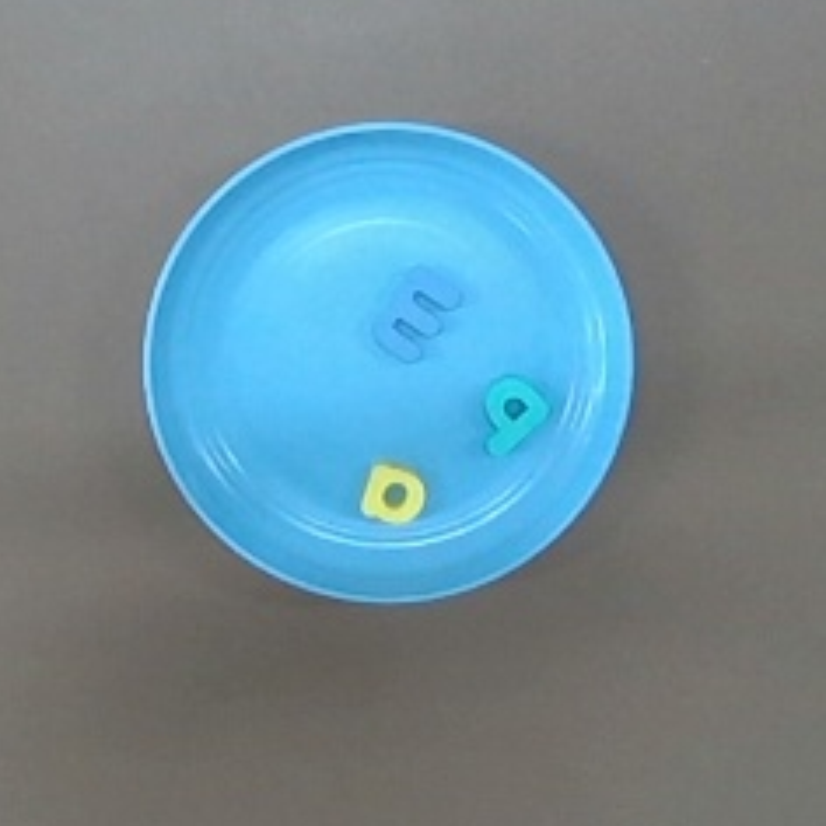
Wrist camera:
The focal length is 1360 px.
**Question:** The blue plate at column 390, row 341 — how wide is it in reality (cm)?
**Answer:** Roughly 19.5 centimetres.

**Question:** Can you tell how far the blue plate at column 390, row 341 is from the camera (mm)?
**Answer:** Roughly 563 millimetres.

